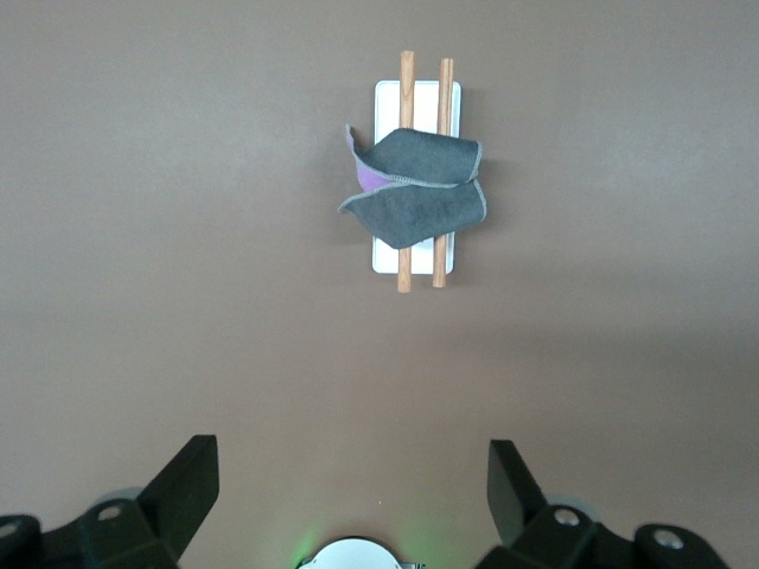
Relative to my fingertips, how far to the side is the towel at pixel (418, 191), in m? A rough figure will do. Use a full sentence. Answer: Measured sideways from the fingers, the position of the towel at pixel (418, 191) is 0.05 m to the right.
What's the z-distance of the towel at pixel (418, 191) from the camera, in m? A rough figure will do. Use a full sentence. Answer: The towel at pixel (418, 191) lies at roughly 0.47 m from the camera.
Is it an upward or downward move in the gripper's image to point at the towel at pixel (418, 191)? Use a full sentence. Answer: Per the wrist feed, pointing the jaws at the towel at pixel (418, 191) needs a move up.
